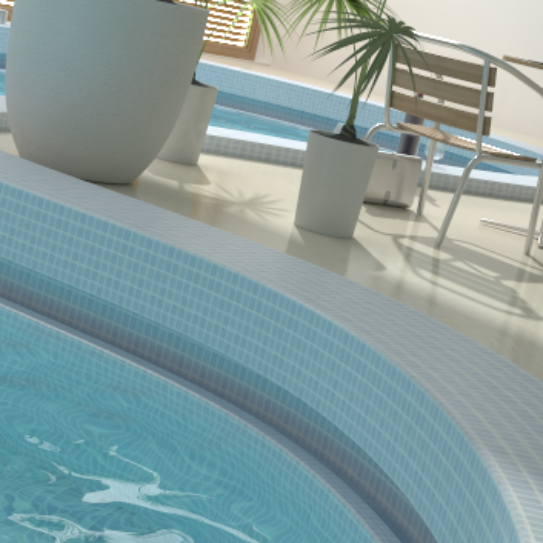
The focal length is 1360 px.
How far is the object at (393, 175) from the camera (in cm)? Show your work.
Edge pixels: (397, 153), (389, 205)
Actual span: about 22.0 cm
Span in the image = sqrt((397 - 389)^2 + (205 - 153)^2) = 53 px
Depth = focal length * actual span / span in the image = 1360 * 22.0 / 53 = 564.5 cm
